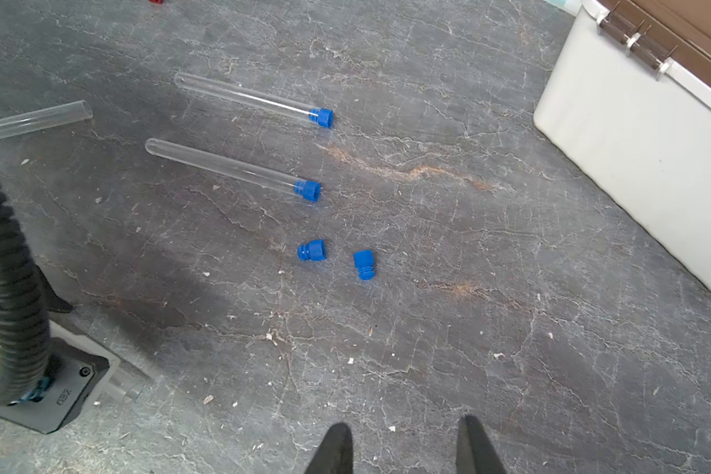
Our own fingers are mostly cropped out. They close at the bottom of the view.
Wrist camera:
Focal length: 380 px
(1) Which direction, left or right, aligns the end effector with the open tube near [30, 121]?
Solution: Confirmed: left.
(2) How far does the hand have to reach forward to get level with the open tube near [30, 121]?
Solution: Still 28 centimetres.
